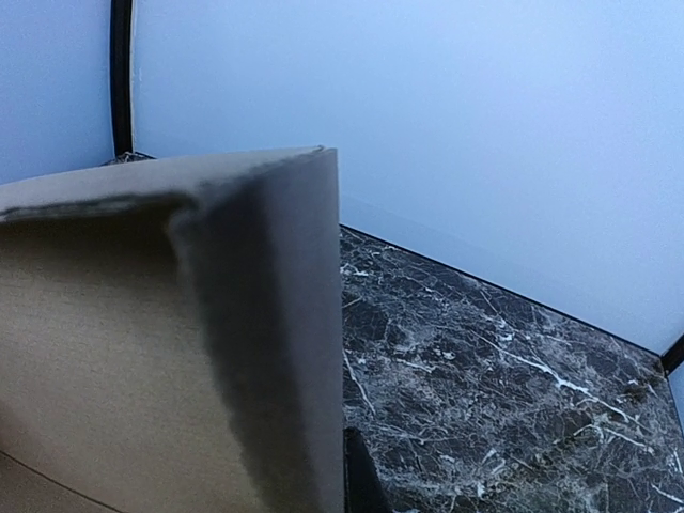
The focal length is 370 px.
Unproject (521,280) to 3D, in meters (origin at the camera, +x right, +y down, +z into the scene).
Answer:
(0.307, 0.037, 0.541)

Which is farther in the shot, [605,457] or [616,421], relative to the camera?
[616,421]

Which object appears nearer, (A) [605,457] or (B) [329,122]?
(A) [605,457]

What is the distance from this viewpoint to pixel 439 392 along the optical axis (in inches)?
14.28

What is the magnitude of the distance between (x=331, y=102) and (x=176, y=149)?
1.063 feet

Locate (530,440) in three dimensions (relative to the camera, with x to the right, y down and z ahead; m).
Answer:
(0.218, 0.201, 0.327)

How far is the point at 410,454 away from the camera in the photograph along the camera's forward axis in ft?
0.99

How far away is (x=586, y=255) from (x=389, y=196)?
0.33 meters

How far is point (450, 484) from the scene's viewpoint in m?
0.28

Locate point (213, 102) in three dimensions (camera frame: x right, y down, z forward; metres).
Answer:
(-0.200, -0.261, 0.557)

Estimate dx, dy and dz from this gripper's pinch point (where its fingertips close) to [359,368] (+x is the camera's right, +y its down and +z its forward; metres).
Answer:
(0.028, 0.064, 0.277)

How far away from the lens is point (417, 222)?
0.56 meters

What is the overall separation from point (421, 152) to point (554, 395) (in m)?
0.38

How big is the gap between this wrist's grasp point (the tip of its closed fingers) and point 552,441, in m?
0.38

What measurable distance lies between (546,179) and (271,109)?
42.2 cm

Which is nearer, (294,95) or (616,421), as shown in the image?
(616,421)

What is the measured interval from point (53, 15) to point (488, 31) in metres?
0.66

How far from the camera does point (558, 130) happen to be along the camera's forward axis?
408 mm

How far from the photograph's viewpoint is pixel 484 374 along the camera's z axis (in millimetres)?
392

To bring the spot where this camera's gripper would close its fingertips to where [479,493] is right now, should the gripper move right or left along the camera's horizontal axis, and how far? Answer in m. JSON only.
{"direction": "right", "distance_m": 0.138}

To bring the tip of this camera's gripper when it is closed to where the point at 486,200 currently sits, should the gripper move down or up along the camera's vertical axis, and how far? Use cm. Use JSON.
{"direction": "up", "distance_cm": 13.5}

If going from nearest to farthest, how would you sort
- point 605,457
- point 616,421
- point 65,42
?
point 605,457
point 616,421
point 65,42

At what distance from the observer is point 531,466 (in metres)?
0.30

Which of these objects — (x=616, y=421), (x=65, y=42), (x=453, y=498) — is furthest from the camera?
(x=65, y=42)

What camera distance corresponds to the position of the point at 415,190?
1.735 ft

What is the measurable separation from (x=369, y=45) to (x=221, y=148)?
30.7 centimetres

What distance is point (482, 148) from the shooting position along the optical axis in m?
0.46
